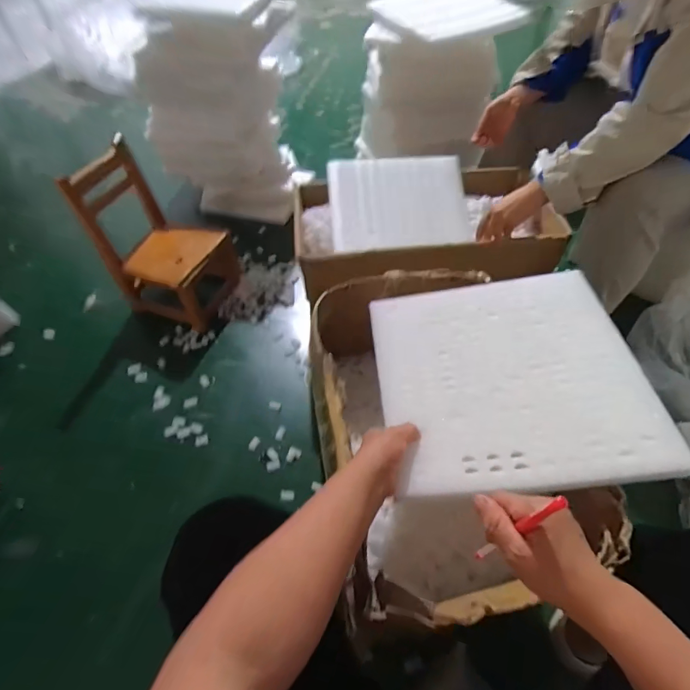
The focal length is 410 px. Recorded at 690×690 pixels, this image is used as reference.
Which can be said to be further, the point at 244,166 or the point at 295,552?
the point at 244,166

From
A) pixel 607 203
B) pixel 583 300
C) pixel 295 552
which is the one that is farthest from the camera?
pixel 607 203

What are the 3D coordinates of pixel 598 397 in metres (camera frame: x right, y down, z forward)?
(0.324, 0.067, 0.529)

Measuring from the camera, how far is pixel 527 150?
127.3 centimetres

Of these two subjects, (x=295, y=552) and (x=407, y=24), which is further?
(x=407, y=24)

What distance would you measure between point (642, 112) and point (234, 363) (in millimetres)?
1029

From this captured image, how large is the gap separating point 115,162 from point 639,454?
125.0 cm

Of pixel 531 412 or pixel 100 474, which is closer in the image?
pixel 531 412

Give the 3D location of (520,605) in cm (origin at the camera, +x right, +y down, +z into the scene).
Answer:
(17.9, 26.5, 42.1)

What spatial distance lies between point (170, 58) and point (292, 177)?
0.51 metres

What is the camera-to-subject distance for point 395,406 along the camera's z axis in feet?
1.85

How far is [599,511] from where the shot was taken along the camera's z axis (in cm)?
48.5

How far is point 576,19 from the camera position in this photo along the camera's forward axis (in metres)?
0.95

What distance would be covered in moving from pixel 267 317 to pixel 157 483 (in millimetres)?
532

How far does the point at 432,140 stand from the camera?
1.29 meters

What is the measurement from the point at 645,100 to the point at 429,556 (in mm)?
850

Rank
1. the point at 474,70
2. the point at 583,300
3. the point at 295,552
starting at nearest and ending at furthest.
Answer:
the point at 295,552 → the point at 583,300 → the point at 474,70

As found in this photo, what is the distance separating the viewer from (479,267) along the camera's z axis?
99.7cm

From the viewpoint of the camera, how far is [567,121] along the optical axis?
1208 mm

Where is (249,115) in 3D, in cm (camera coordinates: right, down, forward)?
(-28.9, -69.6, 125.8)

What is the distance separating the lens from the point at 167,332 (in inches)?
45.33

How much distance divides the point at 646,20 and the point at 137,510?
1.35 meters

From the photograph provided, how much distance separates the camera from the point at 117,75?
6.884 ft
